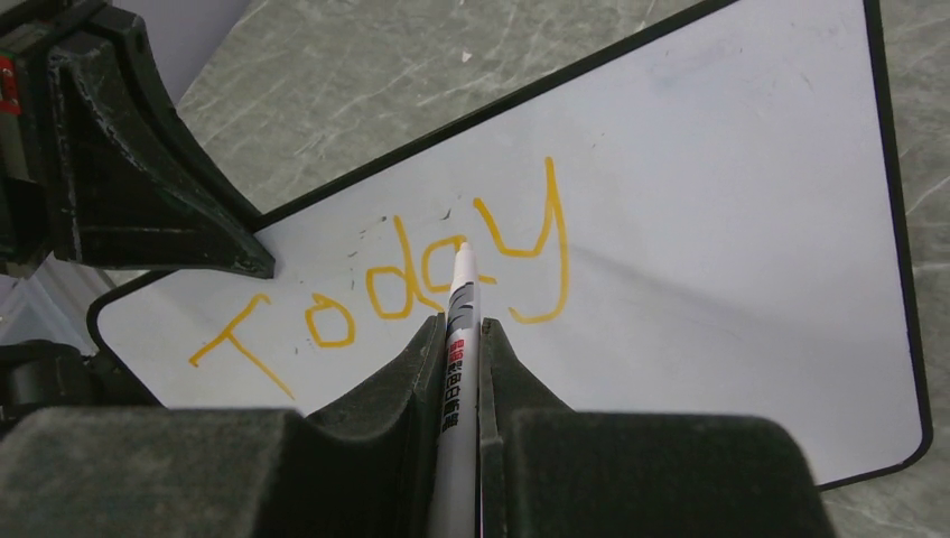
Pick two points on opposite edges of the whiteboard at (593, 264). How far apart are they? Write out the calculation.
Actual size ≈ 43.0 cm
Endpoints: (93, 326), (903, 226)
Size in the image = √((903 − 93)² + (326 − 226)²) = 816 px
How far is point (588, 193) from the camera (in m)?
0.23
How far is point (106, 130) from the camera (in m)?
0.18
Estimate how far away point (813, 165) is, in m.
0.22
